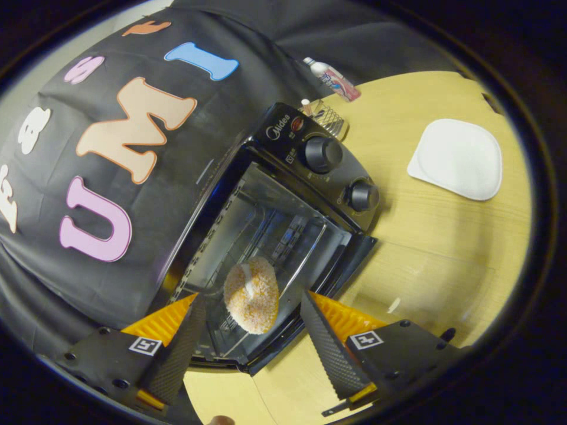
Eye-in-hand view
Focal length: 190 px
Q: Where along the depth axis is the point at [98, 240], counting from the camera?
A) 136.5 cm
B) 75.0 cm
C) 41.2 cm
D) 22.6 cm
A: C) 41.2 cm
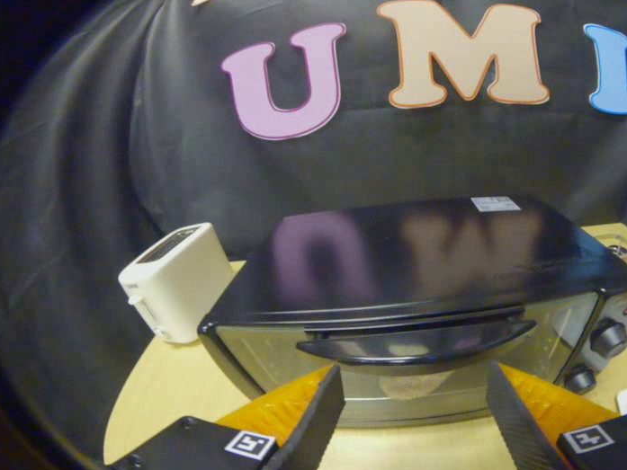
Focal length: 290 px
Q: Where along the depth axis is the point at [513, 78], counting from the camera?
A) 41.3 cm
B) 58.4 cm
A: A) 41.3 cm
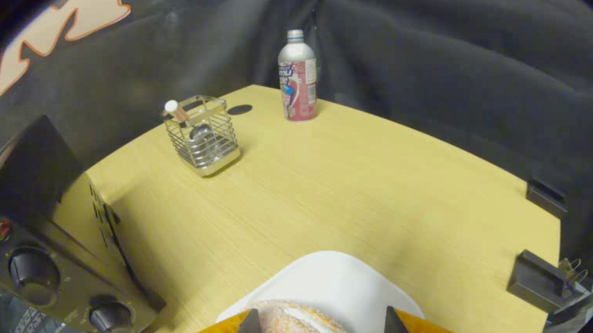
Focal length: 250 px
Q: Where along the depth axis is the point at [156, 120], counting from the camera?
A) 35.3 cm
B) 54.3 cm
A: B) 54.3 cm
